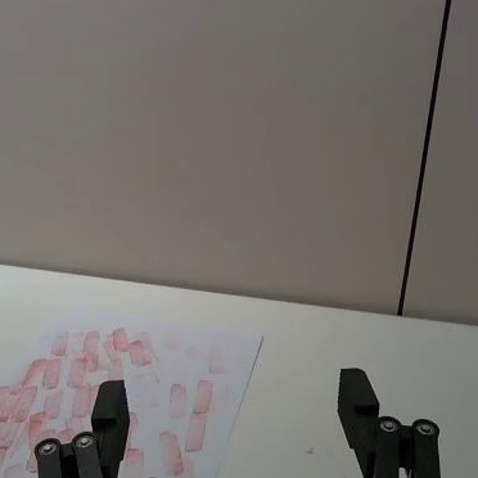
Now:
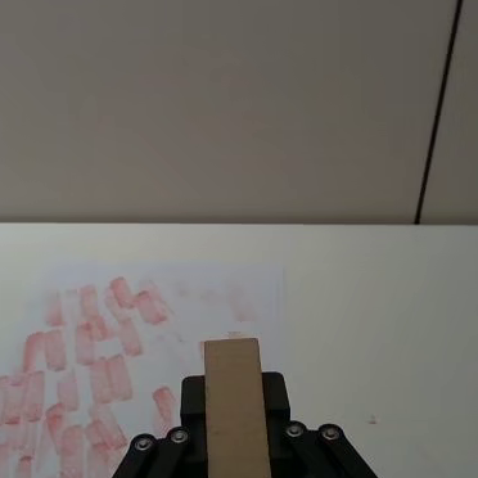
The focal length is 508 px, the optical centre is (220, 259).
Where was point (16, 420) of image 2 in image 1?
[4, 419]
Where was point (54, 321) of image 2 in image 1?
[58, 353]
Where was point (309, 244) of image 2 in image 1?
[288, 323]
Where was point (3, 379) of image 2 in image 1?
[4, 388]
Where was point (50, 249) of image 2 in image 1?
[71, 303]
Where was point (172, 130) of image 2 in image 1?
[185, 215]
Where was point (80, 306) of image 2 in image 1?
[82, 345]
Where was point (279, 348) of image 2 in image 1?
[238, 396]
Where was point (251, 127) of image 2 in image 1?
[247, 219]
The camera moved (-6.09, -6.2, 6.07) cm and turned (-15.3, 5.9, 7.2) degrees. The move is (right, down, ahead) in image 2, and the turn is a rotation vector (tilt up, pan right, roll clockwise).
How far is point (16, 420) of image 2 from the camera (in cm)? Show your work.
Match in image 1: (4, 419)
Lens distortion: small
Corrected for the turn = (4, 419) rotated by (15.3, -5.9, -7.2) degrees = (-33, 311)
Disparity in y = 311 - 420 = -109 px
Pixels from centre = 311 - 259 = 52 px
Depth = (focal length · move down - pixels from centre · move ahead) / disparity = (508 · (-6.2) - 52 · 6.07) / (-109) = (-3149.6 - 315.64) / (-109) = -3465.24 / (-109) = 31.8 cm
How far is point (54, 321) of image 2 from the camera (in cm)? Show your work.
Match in image 1: (58, 353)
Lens distortion: small
Corrected for the turn = (58, 353) rotated by (15.3, -5.9, -7.2) degrees = (7, 241)
Disparity in y = 241 - 321 = -80 px
Pixels from centre = 241 - 259 = -18 px
Depth = (focal length · move down - pixels from centre · move ahead) / disparity = (508 · (-6.2) - (-18) · 6.07) / (-80) = (-3149.6 - (-109.26)) / (-80) = -3040.34 / (-80) = 38.0 cm
